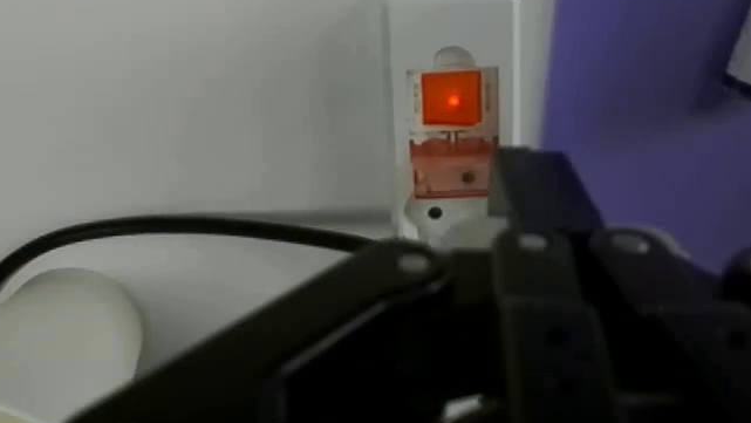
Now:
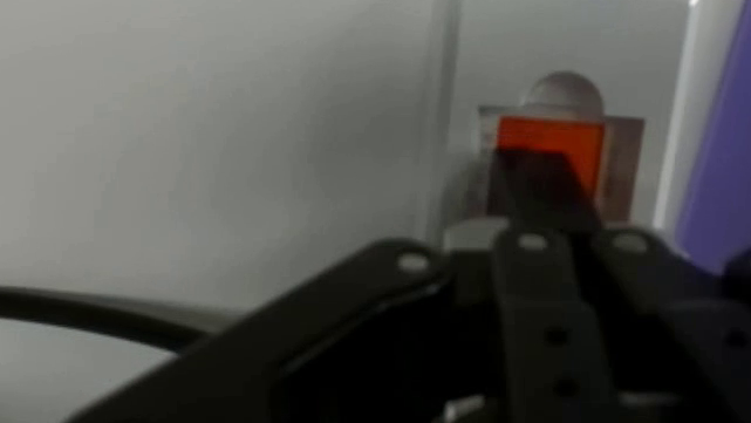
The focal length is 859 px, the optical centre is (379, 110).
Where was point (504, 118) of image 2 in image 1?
[423, 75]
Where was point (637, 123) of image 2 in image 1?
[495, 69]
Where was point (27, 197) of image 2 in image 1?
[152, 159]
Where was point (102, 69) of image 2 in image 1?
[187, 76]
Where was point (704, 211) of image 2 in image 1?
[559, 110]
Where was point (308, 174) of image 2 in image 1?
[319, 121]
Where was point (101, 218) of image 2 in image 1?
[198, 165]
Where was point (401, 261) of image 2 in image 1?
on the gripper
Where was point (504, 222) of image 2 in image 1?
on the gripper
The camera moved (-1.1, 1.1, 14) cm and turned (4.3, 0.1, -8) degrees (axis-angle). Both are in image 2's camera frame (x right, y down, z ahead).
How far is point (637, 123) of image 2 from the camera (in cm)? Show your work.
Match in image 1: (495, 69)
Lens distortion: small
With the camera's turn undone = (495, 69) rotated by (-4.3, -0.1, 8) degrees = (494, 150)
Shift in x = 494 - 637 = -143 px
Pixels from centre = 494 - 379 = 115 px
Depth = (focal length × move right - pixels from centre × move ahead) / shift = (859 × (-1.1) - 115 × 14) / (-143) = (-944.9 - 1610) / (-143) = -2554.9 / (-143) = 17.9 cm
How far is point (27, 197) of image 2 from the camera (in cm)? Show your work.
Match in image 1: (152, 159)
Lens distortion: small
With the camera's turn undone = (152, 159) rotated by (-4.3, -0.1, 8) degrees = (140, 191)
Shift in x = 140 - 27 = 113 px
Pixels from centre = 140 - 379 = -239 px
Depth = (focal length × move right - pixels from centre × move ahead) / shift = (859 × (-1.1) - (-239) × 14) / 113 = (-944.9 - (-3346)) / 113 = 2401.1 / 113 = 21.2 cm
